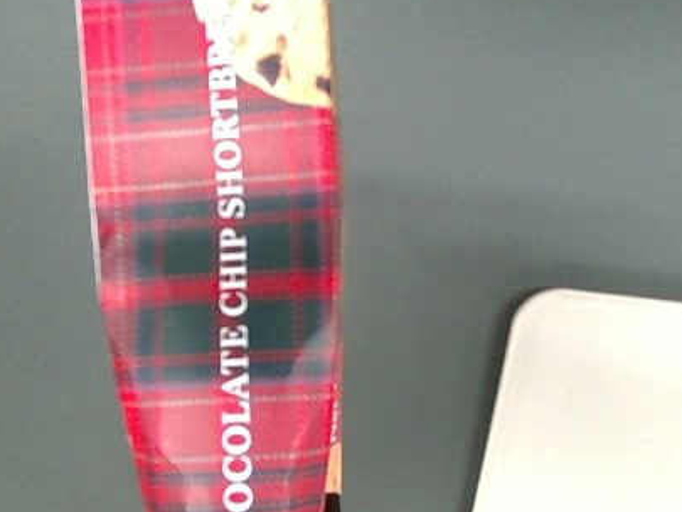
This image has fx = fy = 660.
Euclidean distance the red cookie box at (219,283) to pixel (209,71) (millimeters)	28
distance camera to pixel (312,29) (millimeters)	90
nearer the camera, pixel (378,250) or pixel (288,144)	pixel (288,144)
